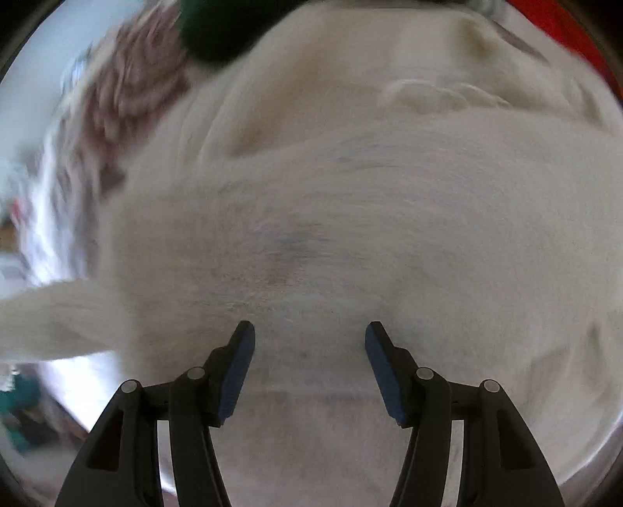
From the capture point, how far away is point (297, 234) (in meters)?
0.126

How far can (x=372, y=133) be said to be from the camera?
0.120 m

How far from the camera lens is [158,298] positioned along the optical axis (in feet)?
0.447

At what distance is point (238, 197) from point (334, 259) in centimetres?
6.5

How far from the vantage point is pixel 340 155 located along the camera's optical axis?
12.3 cm

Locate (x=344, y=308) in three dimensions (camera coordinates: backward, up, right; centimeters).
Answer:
(-12.2, -2.3, 1.8)

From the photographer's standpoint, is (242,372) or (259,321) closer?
(242,372)

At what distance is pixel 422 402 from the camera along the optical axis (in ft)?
0.205

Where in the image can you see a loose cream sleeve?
(57, 314)

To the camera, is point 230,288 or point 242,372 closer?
point 242,372

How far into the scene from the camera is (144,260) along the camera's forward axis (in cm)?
13.8

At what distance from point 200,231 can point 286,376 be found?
0.097 m

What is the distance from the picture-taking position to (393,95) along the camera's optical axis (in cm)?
11.8

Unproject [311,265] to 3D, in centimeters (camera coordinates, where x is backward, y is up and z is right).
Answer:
(-12.5, 0.0, 0.1)

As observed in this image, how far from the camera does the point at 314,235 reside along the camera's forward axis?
0.125 m

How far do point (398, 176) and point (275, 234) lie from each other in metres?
0.075

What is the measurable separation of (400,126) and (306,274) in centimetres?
10.2
